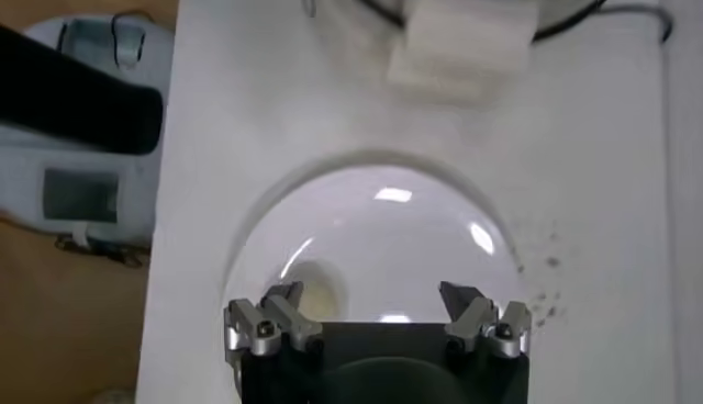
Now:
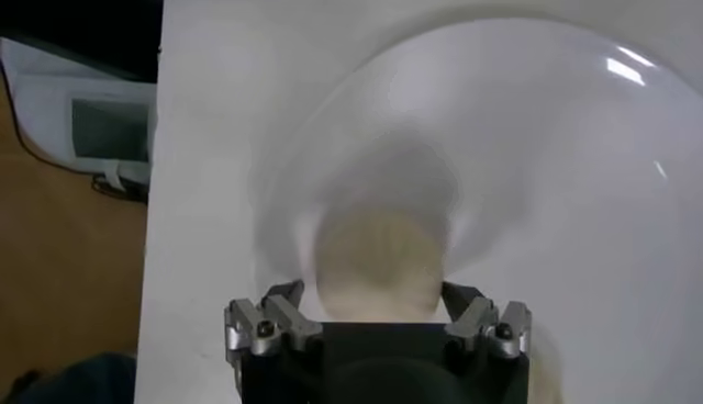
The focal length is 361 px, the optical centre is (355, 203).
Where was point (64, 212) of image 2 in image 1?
[18, 268]
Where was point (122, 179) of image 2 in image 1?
[89, 238]
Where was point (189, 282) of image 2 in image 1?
[175, 330]
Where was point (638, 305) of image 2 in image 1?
hidden
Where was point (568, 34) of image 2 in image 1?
[408, 175]
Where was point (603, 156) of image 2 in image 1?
[436, 241]
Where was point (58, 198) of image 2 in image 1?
[13, 254]
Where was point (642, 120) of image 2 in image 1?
[455, 221]
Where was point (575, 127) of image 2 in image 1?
[418, 225]
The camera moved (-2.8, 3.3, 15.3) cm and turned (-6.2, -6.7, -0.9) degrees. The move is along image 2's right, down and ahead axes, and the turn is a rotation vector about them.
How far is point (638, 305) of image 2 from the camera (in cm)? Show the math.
Match in image 1: hidden, so can't triangulate
Depth by eye ≈ 24.0 cm
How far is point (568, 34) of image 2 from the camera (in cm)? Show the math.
Match in image 1: (408, 175)
Lens distortion: small
Corrected for the turn = (408, 175) rotated by (6.2, 6.7, 0.9) degrees = (454, 135)
Shift in x = 454 − 568 = -114 px
Pixels from centre = 454 − 355 = 99 px
Depth = (focal length × move right − pixels from centre × move ahead) / shift = (361 × (-2.8) − 99 × 15.3) / (-114) = (-1010.8 − 1514.7) / (-114) = -2525.5 / (-114) = 22.2 cm
